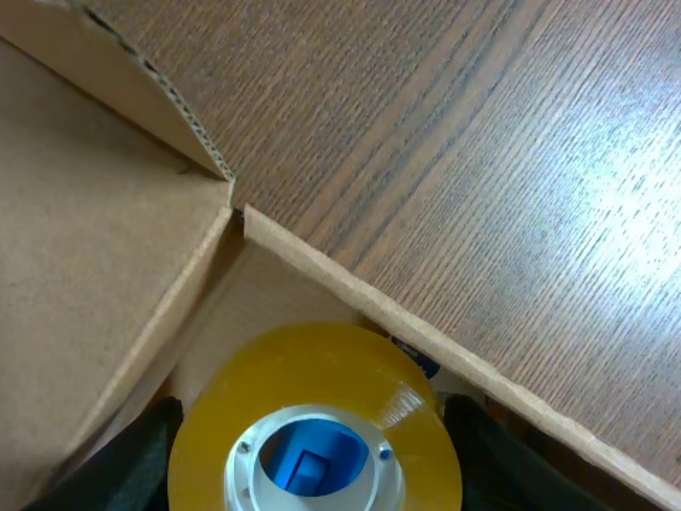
Figure out whether the point at column 507, row 202 or the point at column 29, row 335 is nearer the camera.
the point at column 29, row 335
How much farther from the camera is the point at column 647, row 43 than the point at column 39, row 175? Give it in cm. Roughly is fine. Spell it out.
twelve centimetres
If I'm looking through this camera, how far away is the point at column 71, row 146? Give it in cm. Roughly is fine. Spell it out.
seven centimetres
How far from the camera would you say the point at column 132, row 179 is? Give it in cm. Roughly is fine. Spell it out.
seven centimetres
How far back from the lens is the point at column 449, row 267? Give it in cm. Roughly is fine. Spell it out.
eighteen centimetres
How much is the distance from the point at column 449, row 267 to the point at column 647, row 43? Give it in cm. Roughly is fine. Spell it out.
twelve centimetres
What's the length of the vector from the point at column 132, row 179 to the point at column 29, row 335? Give it in cm. Roughly is fine. Spell it out.
three centimetres
How long would a straight line from the point at column 71, row 146 to the point at column 507, row 202 be? Give it in cm. Roughly is fine. Spell it out.
sixteen centimetres
